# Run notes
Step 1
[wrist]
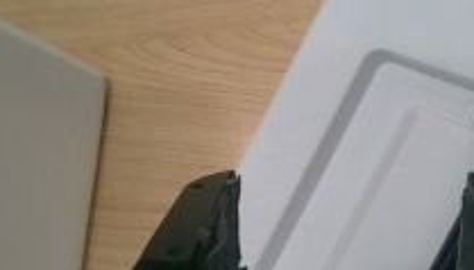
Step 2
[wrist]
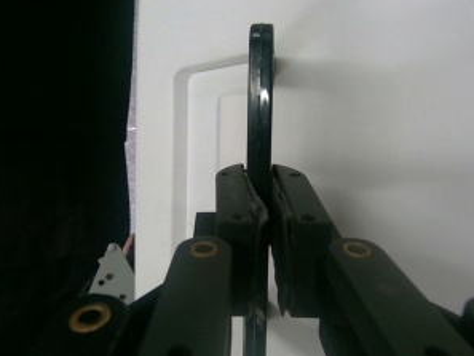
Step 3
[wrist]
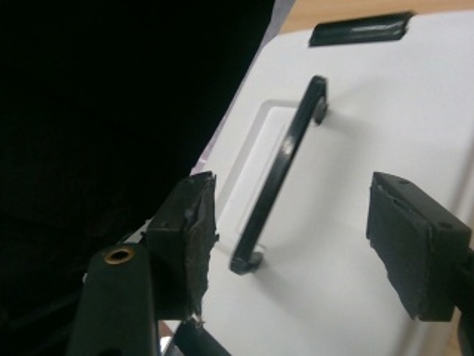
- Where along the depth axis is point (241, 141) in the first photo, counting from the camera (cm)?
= 25.6
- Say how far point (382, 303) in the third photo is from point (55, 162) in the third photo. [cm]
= 103.8
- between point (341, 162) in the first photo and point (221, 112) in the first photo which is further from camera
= point (221, 112) in the first photo
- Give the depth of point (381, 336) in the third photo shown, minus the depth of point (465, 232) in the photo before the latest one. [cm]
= -6.8
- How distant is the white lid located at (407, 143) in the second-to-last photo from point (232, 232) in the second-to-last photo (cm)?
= 18.5
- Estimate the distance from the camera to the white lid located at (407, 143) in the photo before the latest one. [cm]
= 22.3
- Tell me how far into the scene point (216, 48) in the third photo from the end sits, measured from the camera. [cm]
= 28.2
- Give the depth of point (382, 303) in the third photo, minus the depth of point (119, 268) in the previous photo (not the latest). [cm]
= -12.4
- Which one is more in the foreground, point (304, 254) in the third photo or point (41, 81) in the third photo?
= point (304, 254) in the third photo
